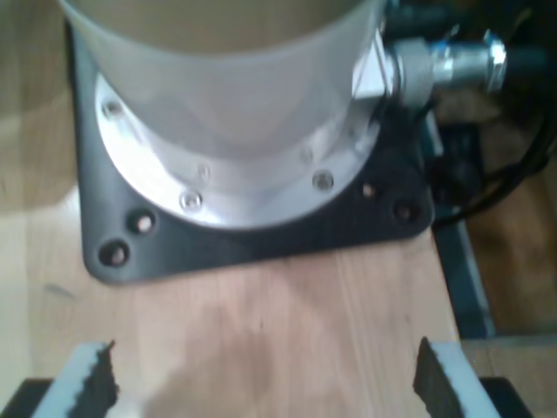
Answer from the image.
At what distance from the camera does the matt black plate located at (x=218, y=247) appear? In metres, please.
~0.218 metres

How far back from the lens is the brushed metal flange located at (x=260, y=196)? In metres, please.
~0.212 metres

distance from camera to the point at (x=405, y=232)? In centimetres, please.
~22.1 centimetres

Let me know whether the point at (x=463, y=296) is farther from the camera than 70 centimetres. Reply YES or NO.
YES

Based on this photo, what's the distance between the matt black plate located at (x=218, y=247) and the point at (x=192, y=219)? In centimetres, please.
~1.7 centimetres

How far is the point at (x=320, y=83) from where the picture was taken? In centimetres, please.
~14.7 centimetres

